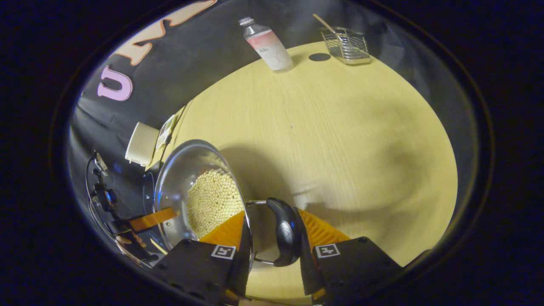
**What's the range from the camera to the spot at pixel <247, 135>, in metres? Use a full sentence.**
The estimated depth of the spot at pixel <247, 135> from the camera is 0.247 m.

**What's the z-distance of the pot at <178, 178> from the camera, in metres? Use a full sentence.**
The z-distance from the camera to the pot at <178, 178> is 0.242 m.

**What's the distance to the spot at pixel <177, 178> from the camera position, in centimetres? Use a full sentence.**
The camera is separated from the spot at pixel <177, 178> by 24.1 cm.

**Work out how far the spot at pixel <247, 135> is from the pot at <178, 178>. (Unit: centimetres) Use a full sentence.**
Taking depth into account, the spot at pixel <247, 135> and the pot at <178, 178> are 18.5 cm apart.

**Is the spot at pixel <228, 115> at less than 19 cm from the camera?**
No

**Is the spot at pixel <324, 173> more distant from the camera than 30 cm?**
No

